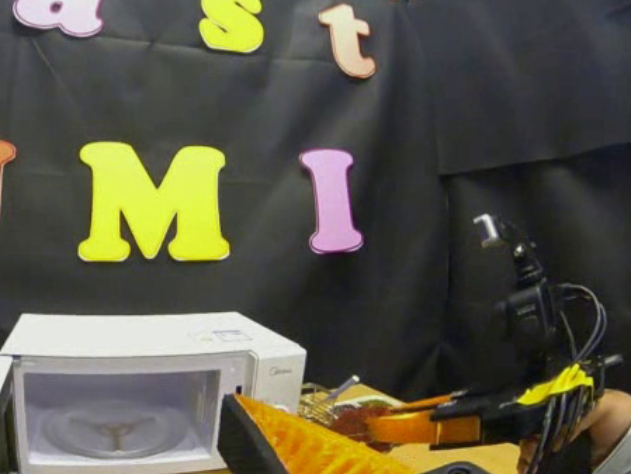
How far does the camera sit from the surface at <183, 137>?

The range from the camera to the surface at <183, 137> is 96.5 cm.

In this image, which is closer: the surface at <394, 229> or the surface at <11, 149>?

Between the surface at <394, 229> and the surface at <11, 149>, the lens is nearest to the surface at <11, 149>.

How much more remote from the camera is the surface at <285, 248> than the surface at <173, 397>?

The camera's distance to the surface at <285, 248> is greater than its distance to the surface at <173, 397> by 42.6 cm.

